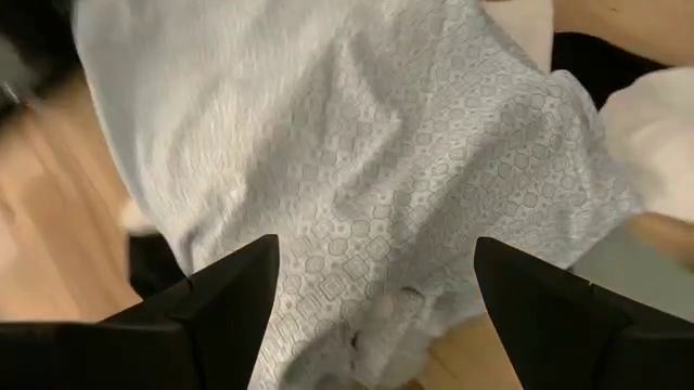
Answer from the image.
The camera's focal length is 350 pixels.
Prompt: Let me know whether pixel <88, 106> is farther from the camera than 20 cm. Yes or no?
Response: Yes

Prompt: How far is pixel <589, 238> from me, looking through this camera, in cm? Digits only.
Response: 17.8

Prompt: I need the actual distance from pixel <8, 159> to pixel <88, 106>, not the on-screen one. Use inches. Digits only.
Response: 4.0

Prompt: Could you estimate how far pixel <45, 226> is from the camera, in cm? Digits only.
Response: 31.4

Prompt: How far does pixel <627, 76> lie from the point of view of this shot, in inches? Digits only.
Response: 8.4

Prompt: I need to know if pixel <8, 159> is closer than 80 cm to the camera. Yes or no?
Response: Yes

